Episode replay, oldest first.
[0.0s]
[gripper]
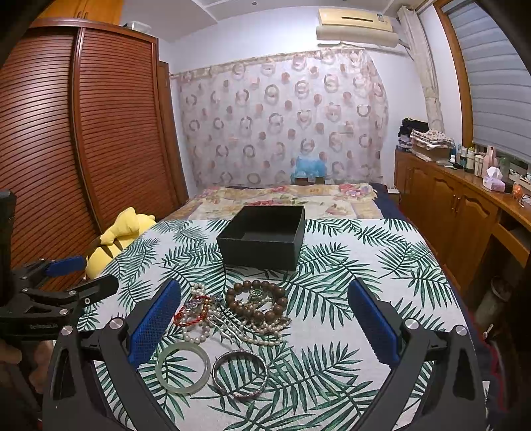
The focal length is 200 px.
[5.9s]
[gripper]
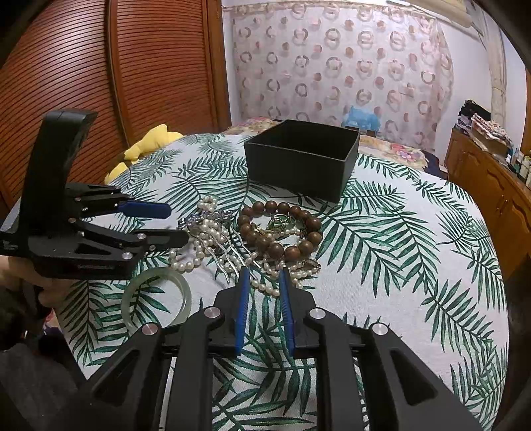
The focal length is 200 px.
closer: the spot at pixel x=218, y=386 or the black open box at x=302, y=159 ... The spot at pixel x=218, y=386.
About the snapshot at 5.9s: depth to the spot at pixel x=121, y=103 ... 65.8 cm.
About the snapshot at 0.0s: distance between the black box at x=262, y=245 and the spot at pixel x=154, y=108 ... 142.5 cm.
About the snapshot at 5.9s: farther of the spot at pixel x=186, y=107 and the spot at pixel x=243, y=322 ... The spot at pixel x=186, y=107.
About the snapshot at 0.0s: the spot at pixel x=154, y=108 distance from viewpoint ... 113.6 cm.
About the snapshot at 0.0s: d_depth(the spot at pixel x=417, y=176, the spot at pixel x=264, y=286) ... 110.9 cm.
